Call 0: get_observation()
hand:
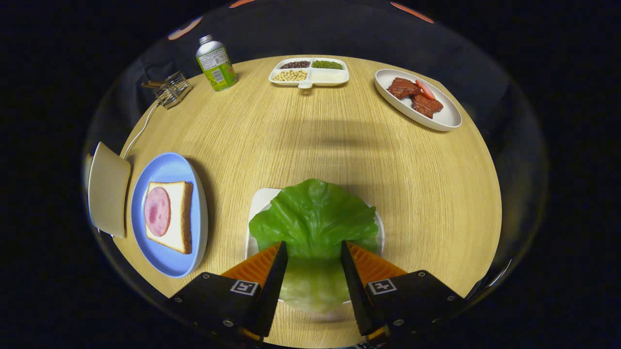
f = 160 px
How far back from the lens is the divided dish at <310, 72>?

23.8cm

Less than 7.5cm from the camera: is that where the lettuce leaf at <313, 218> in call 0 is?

no

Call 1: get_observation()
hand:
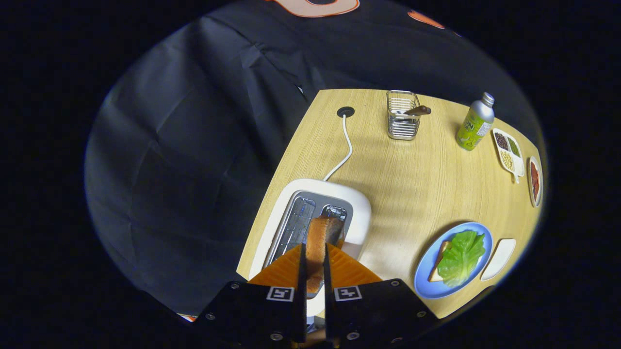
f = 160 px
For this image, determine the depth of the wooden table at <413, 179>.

30.6cm

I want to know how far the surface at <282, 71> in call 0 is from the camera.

24.9cm

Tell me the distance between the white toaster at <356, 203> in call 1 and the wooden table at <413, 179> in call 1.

22.0cm

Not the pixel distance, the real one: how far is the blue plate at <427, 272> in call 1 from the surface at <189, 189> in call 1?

81.3cm

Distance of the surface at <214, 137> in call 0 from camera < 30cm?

yes

